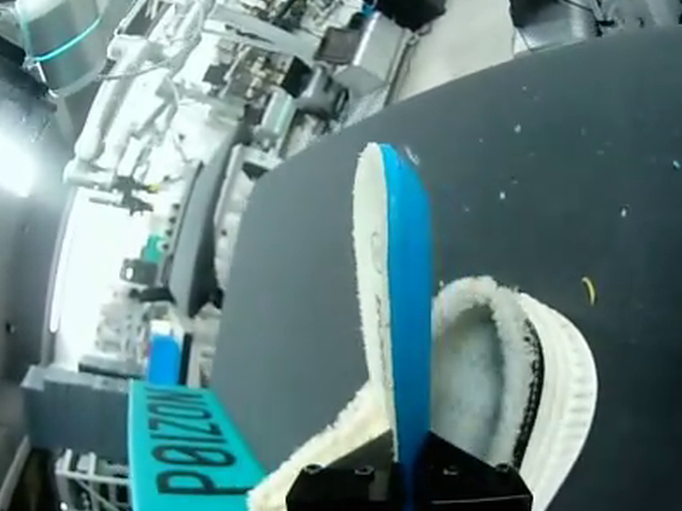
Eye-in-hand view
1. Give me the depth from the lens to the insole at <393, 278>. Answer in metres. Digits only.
0.092
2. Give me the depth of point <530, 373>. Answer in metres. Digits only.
0.108
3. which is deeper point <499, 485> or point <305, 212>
point <305, 212>
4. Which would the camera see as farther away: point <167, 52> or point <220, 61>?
point <220, 61>
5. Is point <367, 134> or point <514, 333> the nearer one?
point <514, 333>
